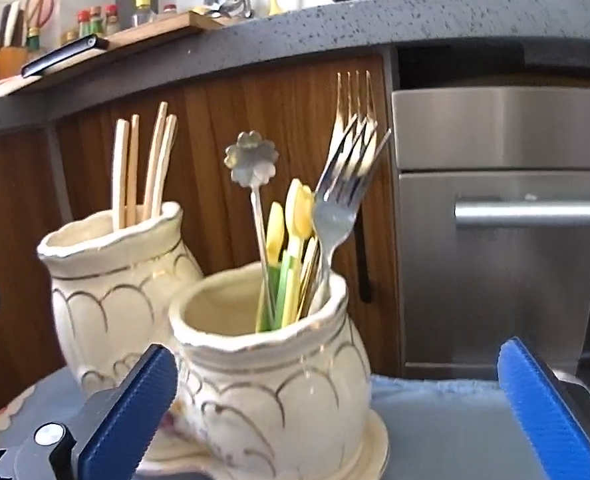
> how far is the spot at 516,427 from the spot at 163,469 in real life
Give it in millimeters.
212 millimeters
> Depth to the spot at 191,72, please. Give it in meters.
0.382 meters
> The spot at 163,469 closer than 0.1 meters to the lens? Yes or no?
No
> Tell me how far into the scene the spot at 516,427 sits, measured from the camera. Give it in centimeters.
20.7 centimeters
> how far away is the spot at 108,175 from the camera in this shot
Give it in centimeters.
50.2 centimeters
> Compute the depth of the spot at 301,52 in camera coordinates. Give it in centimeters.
33.8 centimeters
